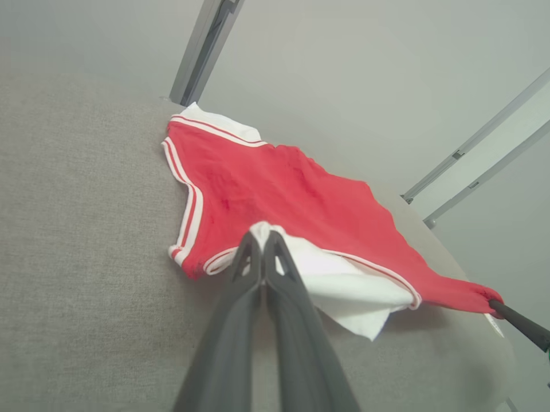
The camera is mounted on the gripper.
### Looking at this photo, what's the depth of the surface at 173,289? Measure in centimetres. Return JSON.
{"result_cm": 20.6}

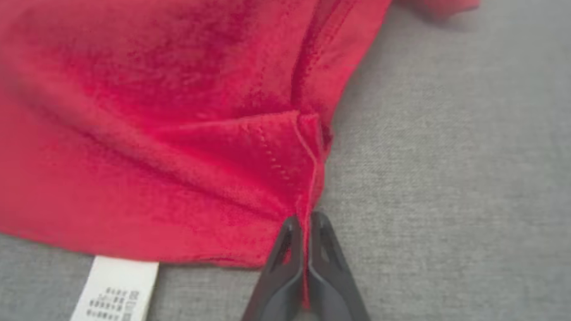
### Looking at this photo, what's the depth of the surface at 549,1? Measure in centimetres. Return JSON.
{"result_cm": 14.1}

